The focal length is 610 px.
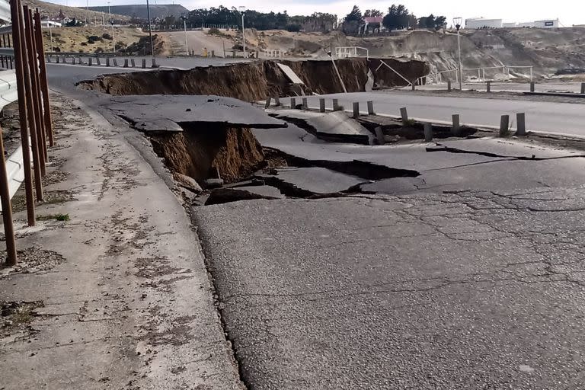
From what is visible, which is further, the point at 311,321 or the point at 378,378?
the point at 311,321

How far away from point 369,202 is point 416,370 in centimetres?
437

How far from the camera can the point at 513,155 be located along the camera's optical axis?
10953mm

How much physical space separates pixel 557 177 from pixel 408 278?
500 cm

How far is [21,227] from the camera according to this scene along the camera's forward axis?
620 cm

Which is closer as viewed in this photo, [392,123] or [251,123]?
[251,123]

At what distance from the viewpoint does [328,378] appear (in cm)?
345

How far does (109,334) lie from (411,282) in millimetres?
2330

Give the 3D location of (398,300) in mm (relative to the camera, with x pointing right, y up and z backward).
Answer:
(786, -780, -4543)

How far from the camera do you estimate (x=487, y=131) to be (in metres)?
14.7

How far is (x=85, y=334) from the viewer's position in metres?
3.95

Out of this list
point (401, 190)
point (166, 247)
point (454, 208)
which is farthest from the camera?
point (401, 190)

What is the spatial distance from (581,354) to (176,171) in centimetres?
950

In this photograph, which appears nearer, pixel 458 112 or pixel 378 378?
pixel 378 378

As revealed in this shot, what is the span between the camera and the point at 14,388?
331 cm

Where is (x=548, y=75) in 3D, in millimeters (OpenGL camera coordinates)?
(31863, 14819, -76375)

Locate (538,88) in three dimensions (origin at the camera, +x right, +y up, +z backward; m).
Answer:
(13.87, 5.98, -34.59)

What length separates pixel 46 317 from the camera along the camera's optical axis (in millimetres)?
4195

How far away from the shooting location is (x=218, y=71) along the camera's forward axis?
36.2 meters

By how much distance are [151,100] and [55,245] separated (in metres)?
14.3

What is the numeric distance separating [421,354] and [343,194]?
4798 millimetres

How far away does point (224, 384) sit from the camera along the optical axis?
11.1 feet

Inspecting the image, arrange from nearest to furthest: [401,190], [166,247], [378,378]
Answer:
[378,378]
[166,247]
[401,190]
